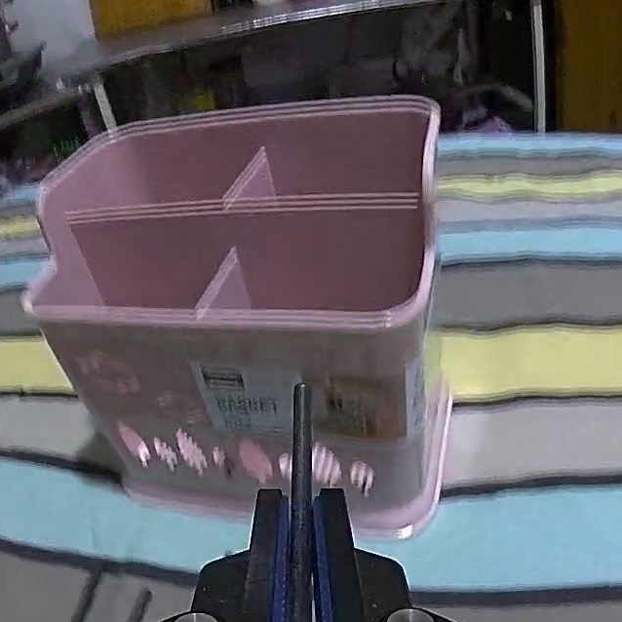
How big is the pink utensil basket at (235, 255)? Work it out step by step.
Physical span ~ 17.1 cm
Edge pixels: (227, 112), (243, 517)
Span in pixels = sqrt((243 - 227)**2 + (517 - 112)**2) = 405 px
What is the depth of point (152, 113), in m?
1.45
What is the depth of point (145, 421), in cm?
23.2
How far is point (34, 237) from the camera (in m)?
0.52
